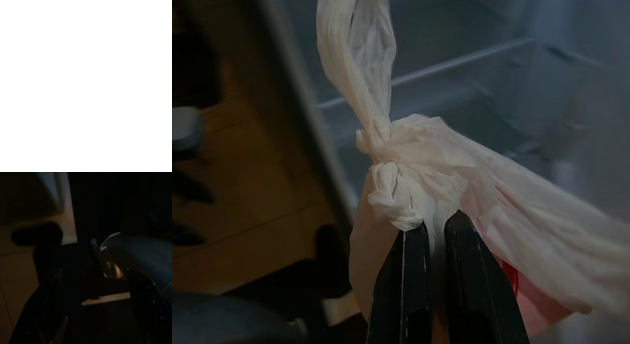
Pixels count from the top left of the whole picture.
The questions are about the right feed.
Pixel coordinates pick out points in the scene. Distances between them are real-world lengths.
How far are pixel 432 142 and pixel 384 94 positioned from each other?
0.028m

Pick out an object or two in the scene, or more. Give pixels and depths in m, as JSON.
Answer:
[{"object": "bag", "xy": [420, 170], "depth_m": 0.107}]

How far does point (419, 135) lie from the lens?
115 mm

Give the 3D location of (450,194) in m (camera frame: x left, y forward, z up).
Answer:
(-0.015, 0.097, -0.007)

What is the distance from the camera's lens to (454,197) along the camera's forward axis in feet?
0.324

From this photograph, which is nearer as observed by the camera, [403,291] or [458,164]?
[403,291]

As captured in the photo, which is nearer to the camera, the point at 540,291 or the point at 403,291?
the point at 403,291

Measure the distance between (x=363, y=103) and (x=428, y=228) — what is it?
54 millimetres

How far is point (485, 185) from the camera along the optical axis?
0.361ft

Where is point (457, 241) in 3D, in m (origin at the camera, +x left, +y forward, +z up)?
(-0.014, 0.080, -0.018)

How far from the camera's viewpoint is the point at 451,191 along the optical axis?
9.9 centimetres

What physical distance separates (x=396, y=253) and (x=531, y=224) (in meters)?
0.071

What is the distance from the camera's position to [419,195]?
0.094 metres

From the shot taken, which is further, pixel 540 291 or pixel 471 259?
pixel 540 291

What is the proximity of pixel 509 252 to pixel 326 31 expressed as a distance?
0.109m

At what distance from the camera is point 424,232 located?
83 mm

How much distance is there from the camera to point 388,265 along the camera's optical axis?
0.077 m

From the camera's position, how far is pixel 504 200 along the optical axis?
0.417 ft
